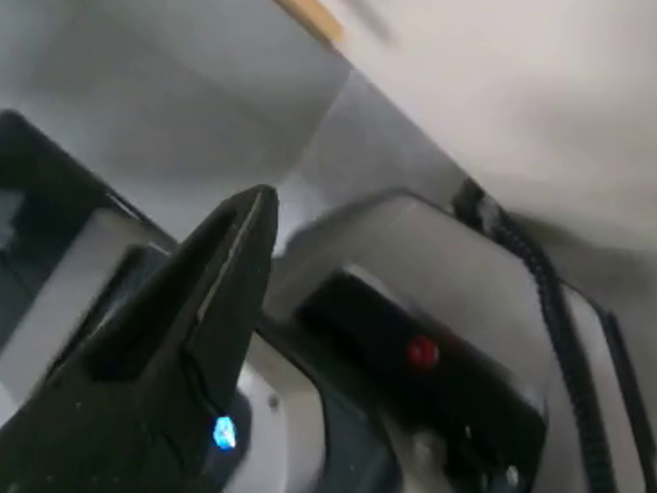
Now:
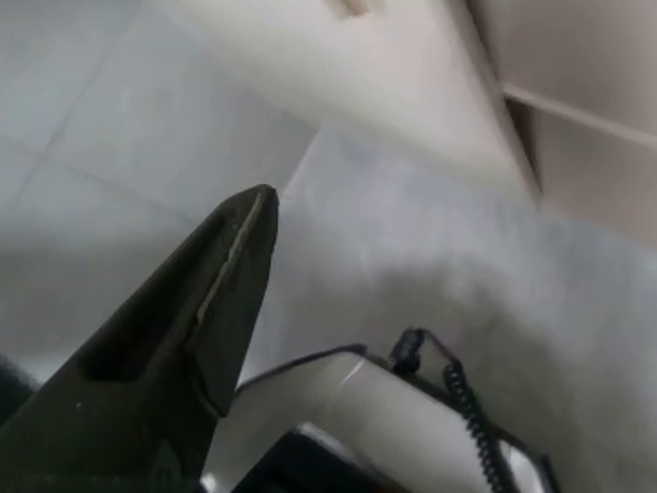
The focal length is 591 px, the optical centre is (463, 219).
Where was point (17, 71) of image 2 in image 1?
out of view
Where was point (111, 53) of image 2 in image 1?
out of view
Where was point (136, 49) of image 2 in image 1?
out of view
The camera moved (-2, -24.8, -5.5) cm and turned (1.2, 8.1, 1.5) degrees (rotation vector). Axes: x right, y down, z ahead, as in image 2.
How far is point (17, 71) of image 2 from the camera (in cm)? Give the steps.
Match in image 1: out of view, so can't triangulate
Estimated depth ≈ 60.6 cm
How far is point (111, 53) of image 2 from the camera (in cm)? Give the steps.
Match in image 1: out of view, so can't triangulate
Estimated depth ≈ 66.7 cm
